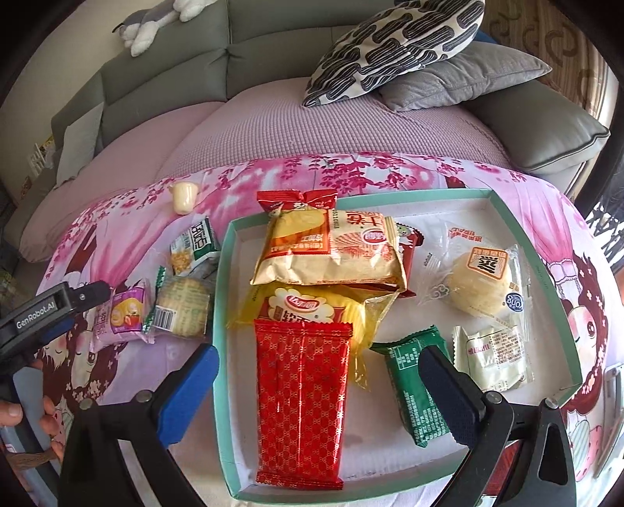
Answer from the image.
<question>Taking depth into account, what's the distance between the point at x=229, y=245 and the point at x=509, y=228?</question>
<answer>around 11.4 inches</answer>
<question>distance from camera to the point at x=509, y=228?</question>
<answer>around 7.7 inches</answer>
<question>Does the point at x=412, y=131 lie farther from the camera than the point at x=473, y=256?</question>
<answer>yes</answer>
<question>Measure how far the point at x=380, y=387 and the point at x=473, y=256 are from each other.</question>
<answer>around 4.6 inches</answer>
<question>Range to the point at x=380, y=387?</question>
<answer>around 6.0 inches</answer>
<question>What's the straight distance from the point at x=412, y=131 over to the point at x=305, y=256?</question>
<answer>around 13.4 inches</answer>
